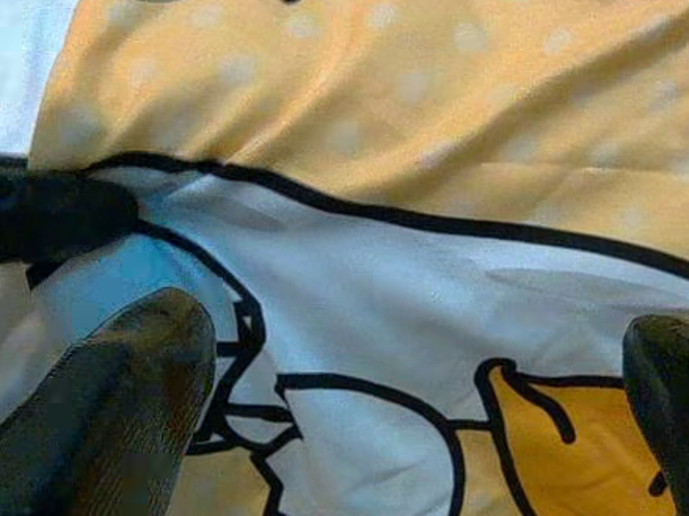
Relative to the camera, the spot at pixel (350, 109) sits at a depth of 8.6 in.
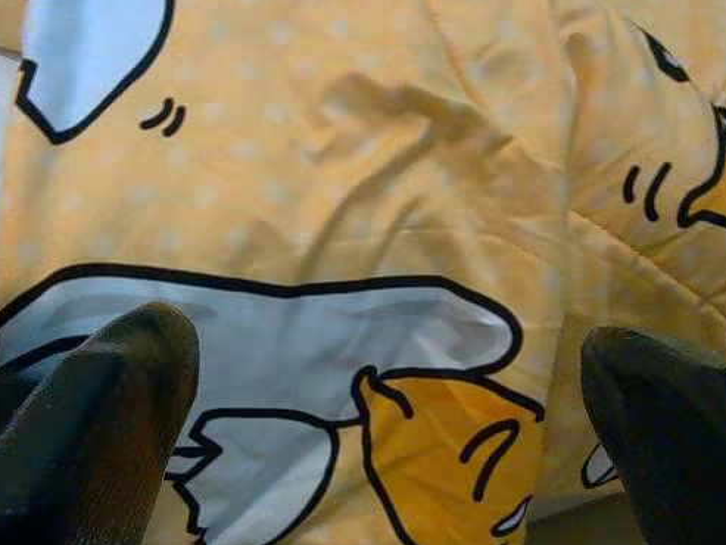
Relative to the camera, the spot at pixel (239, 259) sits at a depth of 10.7 in.
